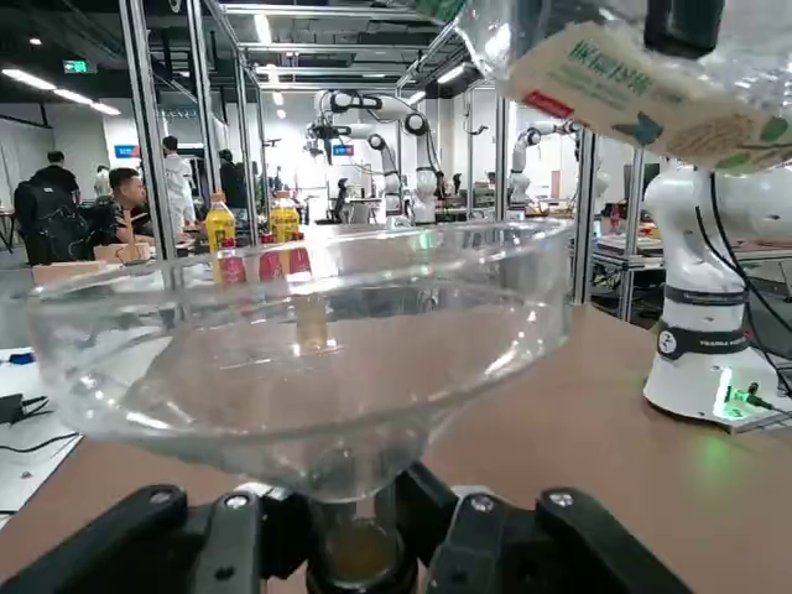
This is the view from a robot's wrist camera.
The gripper's vertical error to the funnel, expressed in its own frame, is 4.5 centimetres up.
The TCP must translate sideways to align with the funnel, by 0.8 centimetres left.
